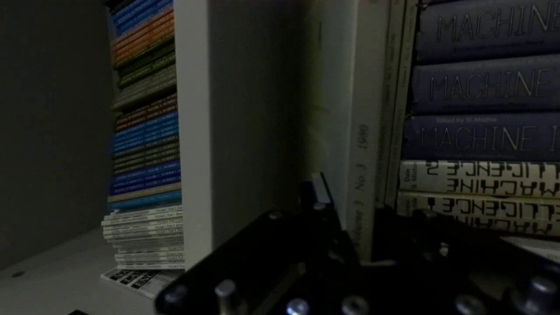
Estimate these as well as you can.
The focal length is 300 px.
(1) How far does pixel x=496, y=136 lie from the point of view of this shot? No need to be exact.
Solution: Close to 230 mm.
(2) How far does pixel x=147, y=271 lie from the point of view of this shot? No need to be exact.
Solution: Close to 422 mm.
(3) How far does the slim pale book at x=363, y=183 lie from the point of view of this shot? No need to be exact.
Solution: Close to 107 mm.
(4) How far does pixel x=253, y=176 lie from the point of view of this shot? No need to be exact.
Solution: Close to 222 mm.
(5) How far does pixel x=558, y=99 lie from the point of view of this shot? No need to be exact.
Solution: Close to 212 mm.
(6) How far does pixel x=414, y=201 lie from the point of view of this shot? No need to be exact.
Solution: Close to 264 mm.
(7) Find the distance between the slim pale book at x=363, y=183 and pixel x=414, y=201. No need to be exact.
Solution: It's about 185 mm.
